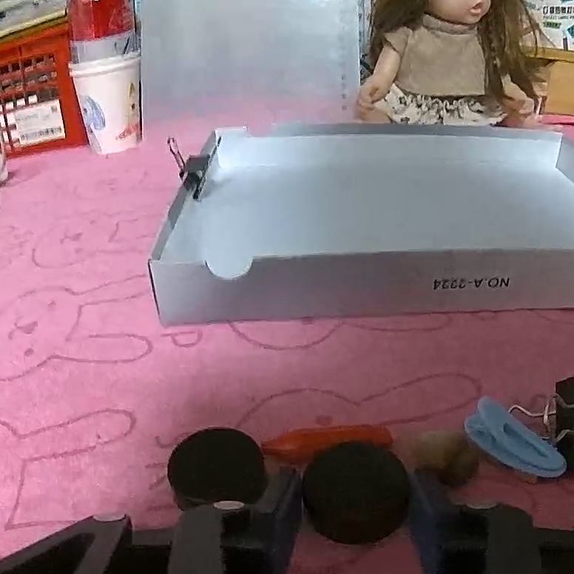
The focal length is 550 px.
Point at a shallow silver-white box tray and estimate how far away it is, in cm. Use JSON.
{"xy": [309, 220], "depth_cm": 34.1}
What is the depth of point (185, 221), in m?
0.306
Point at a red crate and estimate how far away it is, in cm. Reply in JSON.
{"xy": [26, 70], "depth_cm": 47.0}
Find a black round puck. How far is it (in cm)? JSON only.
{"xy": [354, 487], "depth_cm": 15.6}
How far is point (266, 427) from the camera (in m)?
0.206
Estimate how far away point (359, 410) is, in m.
0.214
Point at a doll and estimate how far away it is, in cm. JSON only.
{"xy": [453, 23], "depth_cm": 47.6}
